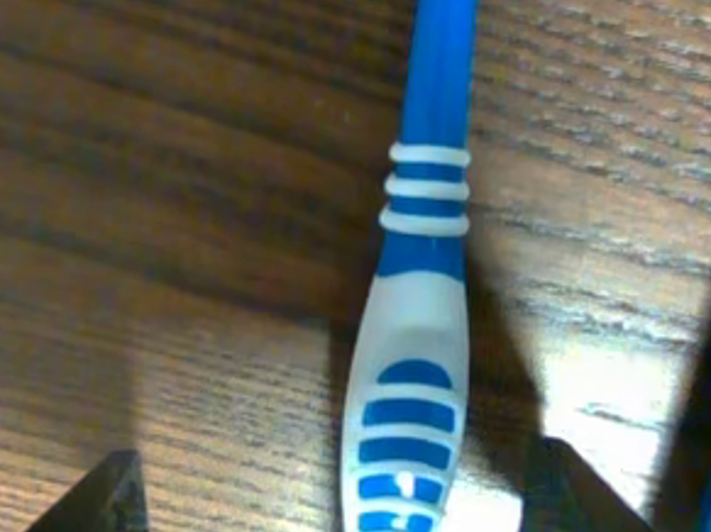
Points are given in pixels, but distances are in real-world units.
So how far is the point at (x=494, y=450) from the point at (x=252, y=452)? about 0.030m
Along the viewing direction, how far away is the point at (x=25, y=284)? about 0.093m
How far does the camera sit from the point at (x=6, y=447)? about 0.100m
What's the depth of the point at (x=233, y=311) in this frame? about 0.096m
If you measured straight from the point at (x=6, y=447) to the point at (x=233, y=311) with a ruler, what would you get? about 0.035m
